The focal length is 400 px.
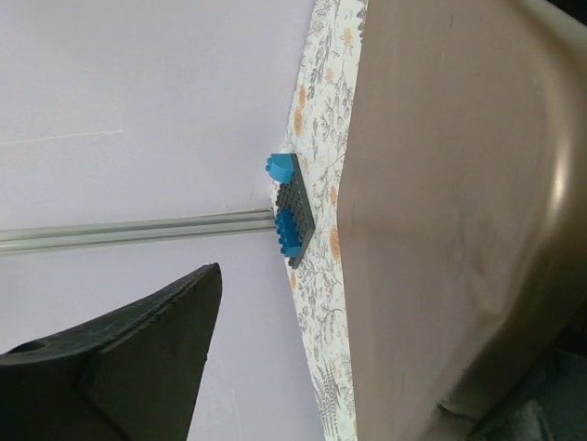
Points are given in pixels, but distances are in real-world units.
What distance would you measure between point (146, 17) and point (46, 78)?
14.1 centimetres

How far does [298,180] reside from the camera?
1.861 ft

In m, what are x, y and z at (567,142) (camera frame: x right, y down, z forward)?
(0.049, -0.014, 0.067)

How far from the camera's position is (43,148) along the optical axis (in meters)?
0.568

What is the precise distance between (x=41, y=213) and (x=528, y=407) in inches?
29.56

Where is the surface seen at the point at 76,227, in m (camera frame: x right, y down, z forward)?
(-0.369, 0.012, 0.718)

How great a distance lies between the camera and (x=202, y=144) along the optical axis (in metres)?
0.628

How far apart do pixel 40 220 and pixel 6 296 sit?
12.6 cm

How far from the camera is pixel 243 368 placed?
64.9 centimetres

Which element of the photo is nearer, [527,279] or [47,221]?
[527,279]

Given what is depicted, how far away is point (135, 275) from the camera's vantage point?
708 mm

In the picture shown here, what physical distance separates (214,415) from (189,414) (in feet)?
1.788

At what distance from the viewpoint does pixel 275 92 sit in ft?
1.889

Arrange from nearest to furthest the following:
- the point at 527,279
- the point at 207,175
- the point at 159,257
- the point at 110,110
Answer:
the point at 527,279 → the point at 110,110 → the point at 207,175 → the point at 159,257

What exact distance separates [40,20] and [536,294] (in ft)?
1.702

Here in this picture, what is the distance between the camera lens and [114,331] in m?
0.085

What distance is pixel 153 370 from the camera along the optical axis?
0.312ft

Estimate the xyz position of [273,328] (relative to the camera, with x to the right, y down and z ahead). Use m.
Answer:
(-0.033, 0.187, 0.693)

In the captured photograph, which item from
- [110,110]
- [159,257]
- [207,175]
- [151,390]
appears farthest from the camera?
[159,257]

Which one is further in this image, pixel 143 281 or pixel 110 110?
pixel 143 281

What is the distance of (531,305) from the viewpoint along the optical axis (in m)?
0.074

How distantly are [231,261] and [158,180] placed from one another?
0.194m
